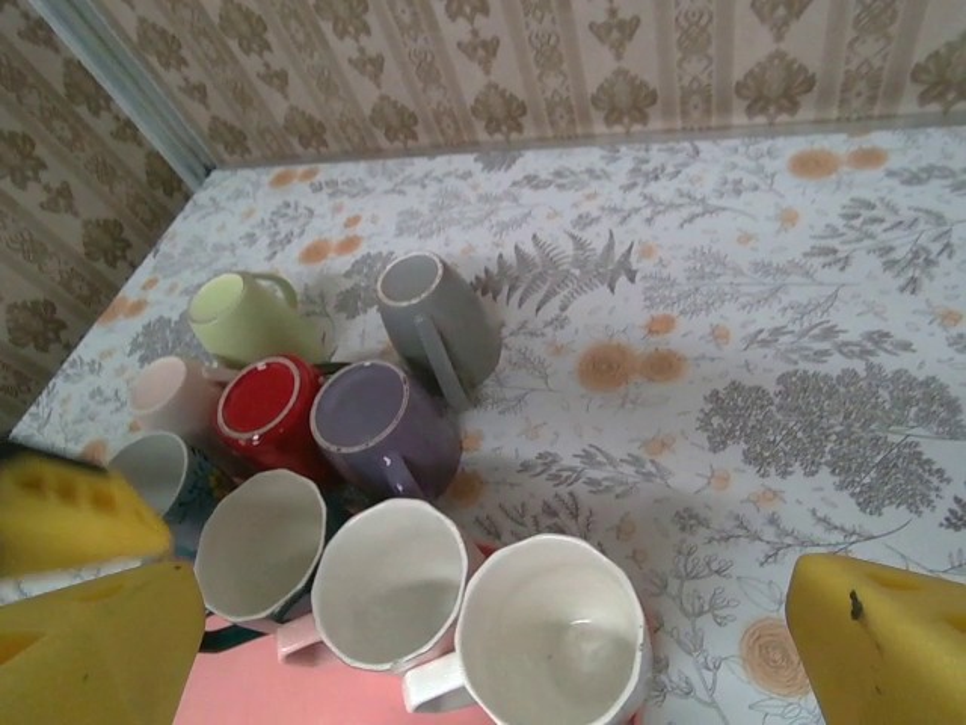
> The cream mug at 397,567 and the red mug at 263,411: which one is farther from the gripper's fingertips?
the red mug
> Please say which is closer to the gripper's fingertips: the pale green mug at 243,323 or the purple mug at 387,437.
the purple mug
